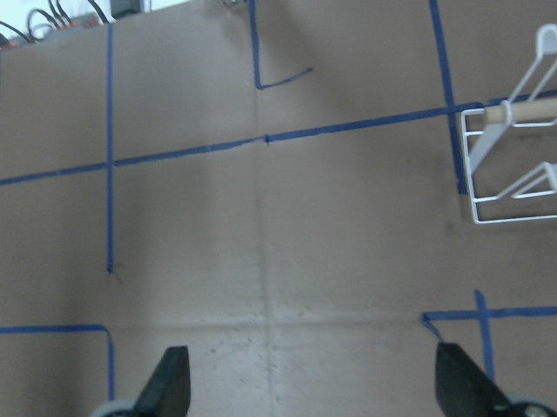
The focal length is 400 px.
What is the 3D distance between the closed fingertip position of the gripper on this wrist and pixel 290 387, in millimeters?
372

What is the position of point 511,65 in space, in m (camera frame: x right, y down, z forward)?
(0.272, -0.169, 0.476)

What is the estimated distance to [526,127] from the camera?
0.46 m

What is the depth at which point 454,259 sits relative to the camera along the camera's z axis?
0.46 m

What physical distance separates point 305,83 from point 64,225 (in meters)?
0.42

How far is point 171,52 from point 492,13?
1.446ft

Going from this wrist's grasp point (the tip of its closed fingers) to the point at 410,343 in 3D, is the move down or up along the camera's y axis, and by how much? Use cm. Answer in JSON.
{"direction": "down", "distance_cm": 9.8}

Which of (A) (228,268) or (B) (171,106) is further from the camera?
(B) (171,106)

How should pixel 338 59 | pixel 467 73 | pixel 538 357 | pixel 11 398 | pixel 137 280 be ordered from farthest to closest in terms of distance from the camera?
pixel 11 398 > pixel 137 280 > pixel 338 59 > pixel 467 73 > pixel 538 357

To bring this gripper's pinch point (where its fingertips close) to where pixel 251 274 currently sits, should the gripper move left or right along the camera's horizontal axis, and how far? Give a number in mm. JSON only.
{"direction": "left", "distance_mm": 50}

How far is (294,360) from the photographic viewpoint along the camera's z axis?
0.50 meters

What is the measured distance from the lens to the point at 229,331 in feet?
1.73

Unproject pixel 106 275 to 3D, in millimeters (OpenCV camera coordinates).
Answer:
(-254, 99, 592)

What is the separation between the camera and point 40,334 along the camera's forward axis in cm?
61.3

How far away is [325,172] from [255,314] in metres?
0.20

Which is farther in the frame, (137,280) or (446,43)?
(137,280)

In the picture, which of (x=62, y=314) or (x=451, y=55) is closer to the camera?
(x=451, y=55)

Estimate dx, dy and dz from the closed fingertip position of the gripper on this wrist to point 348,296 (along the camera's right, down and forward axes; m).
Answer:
(0.071, 0.050, 0.331)

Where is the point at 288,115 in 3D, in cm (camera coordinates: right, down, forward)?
(1.1, -12.6, 54.7)

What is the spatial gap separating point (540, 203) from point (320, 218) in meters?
0.25

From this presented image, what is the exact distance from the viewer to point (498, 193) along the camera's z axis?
0.46m

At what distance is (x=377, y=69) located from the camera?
521 mm

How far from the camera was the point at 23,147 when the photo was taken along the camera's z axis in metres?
0.68

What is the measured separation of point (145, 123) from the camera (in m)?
0.61

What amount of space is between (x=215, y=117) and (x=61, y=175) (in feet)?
0.90

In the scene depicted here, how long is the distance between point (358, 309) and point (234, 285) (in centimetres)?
16.2

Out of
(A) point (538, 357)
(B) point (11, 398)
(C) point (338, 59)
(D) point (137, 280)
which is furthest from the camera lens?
(B) point (11, 398)
